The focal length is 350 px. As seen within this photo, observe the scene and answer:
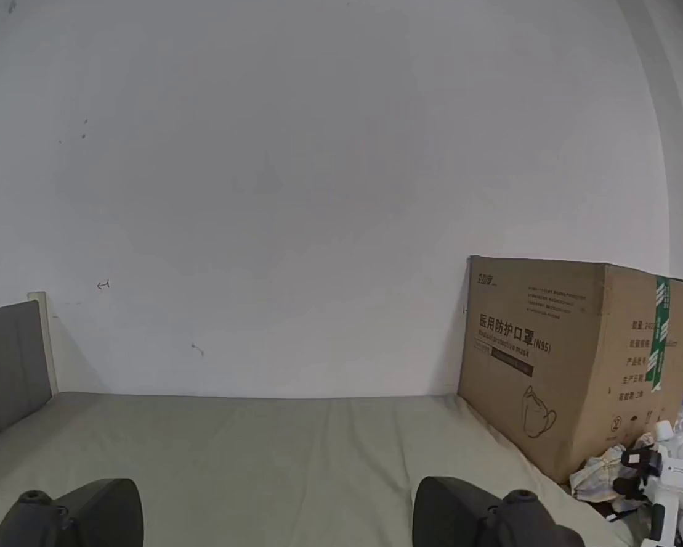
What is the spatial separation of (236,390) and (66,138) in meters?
1.09

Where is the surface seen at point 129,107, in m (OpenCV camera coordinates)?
(-0.681, -0.601, 0.969)

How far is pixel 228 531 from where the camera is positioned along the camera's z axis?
448 millimetres

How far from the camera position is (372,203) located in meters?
1.12

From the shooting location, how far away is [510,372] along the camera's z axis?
90.9 centimetres

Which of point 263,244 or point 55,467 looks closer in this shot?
point 55,467

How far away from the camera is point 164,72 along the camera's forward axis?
3.224 feet

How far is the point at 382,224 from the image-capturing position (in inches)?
44.37

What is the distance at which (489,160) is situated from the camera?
117.2cm

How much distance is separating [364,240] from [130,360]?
876 mm

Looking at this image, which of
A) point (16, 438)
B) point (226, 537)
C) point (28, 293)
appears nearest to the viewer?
point (226, 537)

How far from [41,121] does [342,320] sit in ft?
4.38

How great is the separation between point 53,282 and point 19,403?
444 mm

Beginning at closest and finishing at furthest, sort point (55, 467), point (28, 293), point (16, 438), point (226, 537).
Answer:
point (226, 537) → point (55, 467) → point (16, 438) → point (28, 293)

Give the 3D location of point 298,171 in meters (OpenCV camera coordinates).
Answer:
(-0.126, -0.321, 1.073)

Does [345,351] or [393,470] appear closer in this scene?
[393,470]

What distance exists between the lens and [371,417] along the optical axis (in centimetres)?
97.1

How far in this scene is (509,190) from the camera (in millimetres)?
1191

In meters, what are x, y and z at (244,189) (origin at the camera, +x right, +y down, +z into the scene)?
(-0.293, -0.268, 1.049)

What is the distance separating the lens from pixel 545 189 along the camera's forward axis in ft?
3.97

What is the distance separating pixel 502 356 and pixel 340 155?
2.555 ft

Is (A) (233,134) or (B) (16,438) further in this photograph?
(A) (233,134)

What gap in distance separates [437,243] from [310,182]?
1.499 ft
